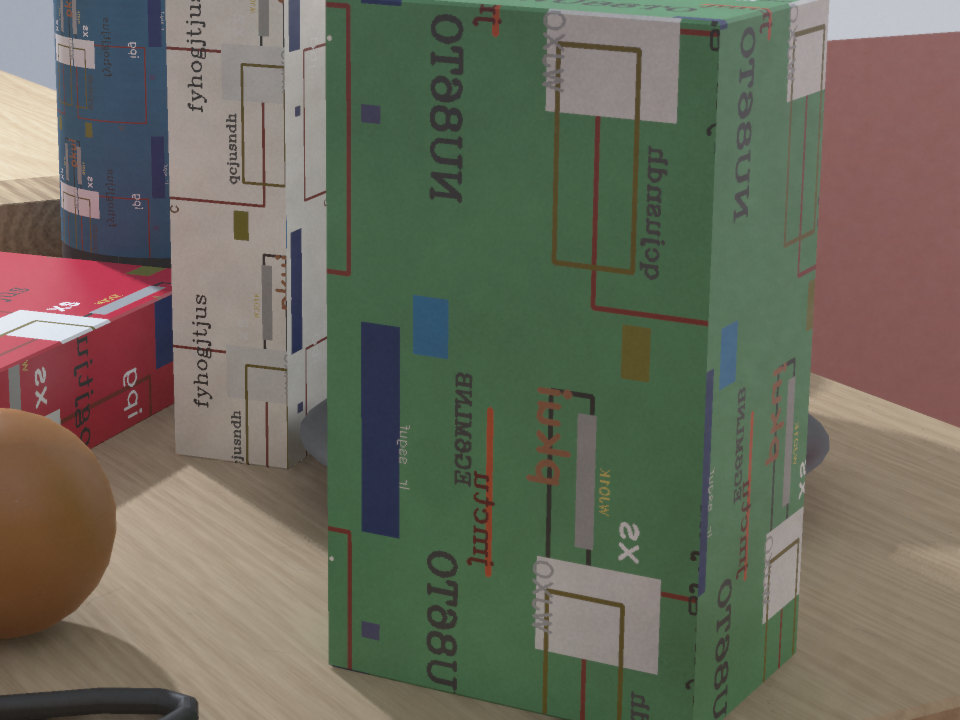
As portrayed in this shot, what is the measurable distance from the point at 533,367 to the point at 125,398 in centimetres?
26.3

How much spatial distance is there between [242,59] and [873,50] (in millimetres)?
5848

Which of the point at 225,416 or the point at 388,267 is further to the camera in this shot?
the point at 225,416

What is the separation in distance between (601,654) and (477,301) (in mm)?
84

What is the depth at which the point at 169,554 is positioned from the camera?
0.640m

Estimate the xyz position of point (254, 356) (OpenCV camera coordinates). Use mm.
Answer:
(-68, -1, 708)

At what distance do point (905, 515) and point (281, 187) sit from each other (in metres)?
0.207

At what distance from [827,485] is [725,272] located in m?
0.221

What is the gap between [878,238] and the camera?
3984 millimetres

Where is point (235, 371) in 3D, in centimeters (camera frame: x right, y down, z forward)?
(-7.5, 0.4, 71.2)

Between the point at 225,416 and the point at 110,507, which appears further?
the point at 225,416

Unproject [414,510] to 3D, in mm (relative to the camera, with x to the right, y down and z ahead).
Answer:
(-15, 35, 542)

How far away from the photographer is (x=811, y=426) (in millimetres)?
701

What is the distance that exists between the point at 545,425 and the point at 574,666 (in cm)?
5.7

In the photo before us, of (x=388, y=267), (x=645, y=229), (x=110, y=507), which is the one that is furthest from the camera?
(x=110, y=507)

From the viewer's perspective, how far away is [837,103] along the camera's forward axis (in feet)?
17.857

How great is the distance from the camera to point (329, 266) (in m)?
0.538

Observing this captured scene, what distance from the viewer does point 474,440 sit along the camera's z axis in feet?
1.738

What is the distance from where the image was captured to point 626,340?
50.5 cm

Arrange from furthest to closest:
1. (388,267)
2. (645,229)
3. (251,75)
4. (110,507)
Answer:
(251,75), (110,507), (388,267), (645,229)

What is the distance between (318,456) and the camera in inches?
26.20

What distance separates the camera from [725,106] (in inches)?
19.18

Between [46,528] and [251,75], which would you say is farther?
[251,75]
